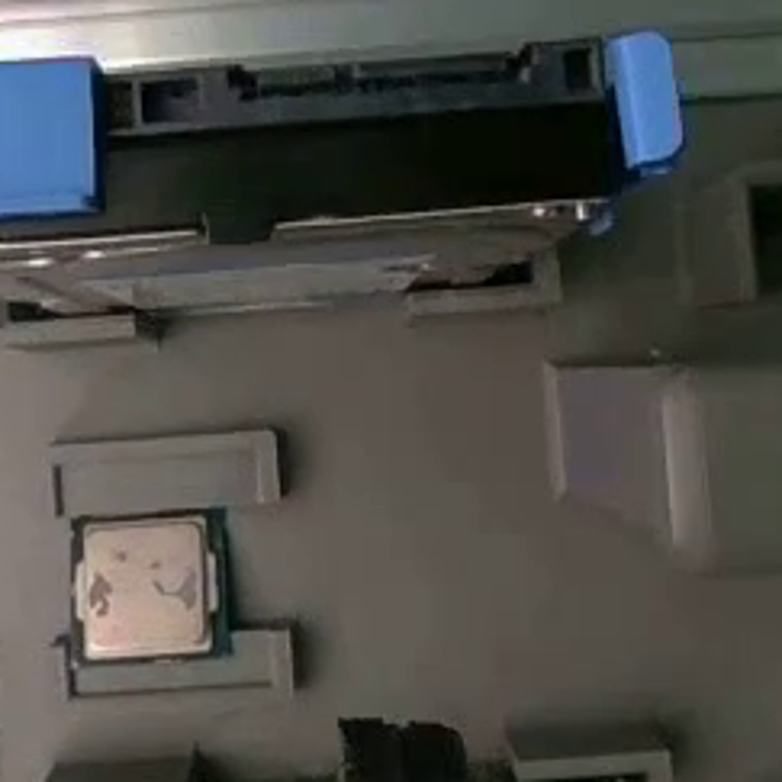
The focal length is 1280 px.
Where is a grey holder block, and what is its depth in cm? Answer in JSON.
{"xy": [123, 477], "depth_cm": 30.4}
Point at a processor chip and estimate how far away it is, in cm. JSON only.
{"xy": [143, 567], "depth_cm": 30.3}
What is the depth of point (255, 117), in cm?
16.8
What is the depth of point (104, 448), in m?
0.302
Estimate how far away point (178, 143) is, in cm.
16.9
